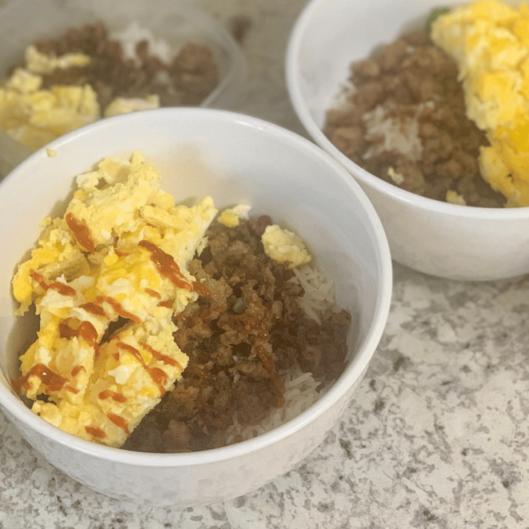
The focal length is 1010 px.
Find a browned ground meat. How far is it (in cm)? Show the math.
Pixel: (240, 345)
Edges: (180, 450), (269, 218)
Apparent span = sqrt((269 - 180)^2 + (450 - 218)^2) = 248 px
True span ≈ 8.9 cm
Depth = focal length * true span / apparent span = 1010 * 8.9 / 248 = 36.2 cm
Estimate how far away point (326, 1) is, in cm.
44.0
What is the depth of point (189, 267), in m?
0.375
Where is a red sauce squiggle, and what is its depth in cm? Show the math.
Pixel: (166, 265)
Edges: (142, 240), (191, 291)
Apparent span = sqrt((191 - 142)^2 + (291 - 240)^2) = 71 px
True span ≈ 2.5 cm
Depth = focal length * true span / apparent span = 1010 * 2.5 / 71 = 35.6 cm
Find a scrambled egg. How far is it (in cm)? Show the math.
Pixel: (109, 300)
Edges: (78, 436), (141, 156)
Apparent span = sqrt((141 - 78)^2 + (436 - 156)^2) = 287 px
True span ≈ 10.1 cm
Depth = focal length * true span / apparent span = 1010 * 10.1 / 287 = 35.5 cm
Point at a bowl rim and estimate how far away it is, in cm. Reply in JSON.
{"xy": [194, 457], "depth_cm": 30.5}
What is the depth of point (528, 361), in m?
0.391
